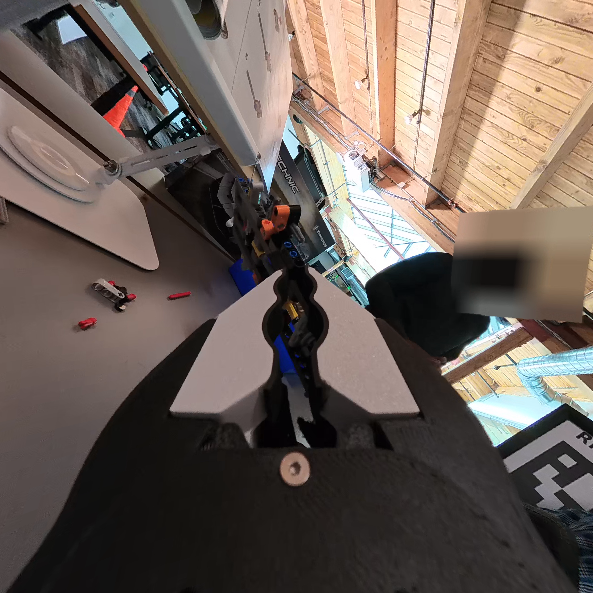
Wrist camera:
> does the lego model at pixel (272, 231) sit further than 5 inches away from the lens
Yes.
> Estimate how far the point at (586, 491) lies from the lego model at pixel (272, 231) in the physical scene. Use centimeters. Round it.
74 centimeters.
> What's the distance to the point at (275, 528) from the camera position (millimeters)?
42 millimeters.
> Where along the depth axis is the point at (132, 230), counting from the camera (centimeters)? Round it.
30 centimeters.
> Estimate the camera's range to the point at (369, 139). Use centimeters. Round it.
489 centimeters.
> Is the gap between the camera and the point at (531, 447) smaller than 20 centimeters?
No.
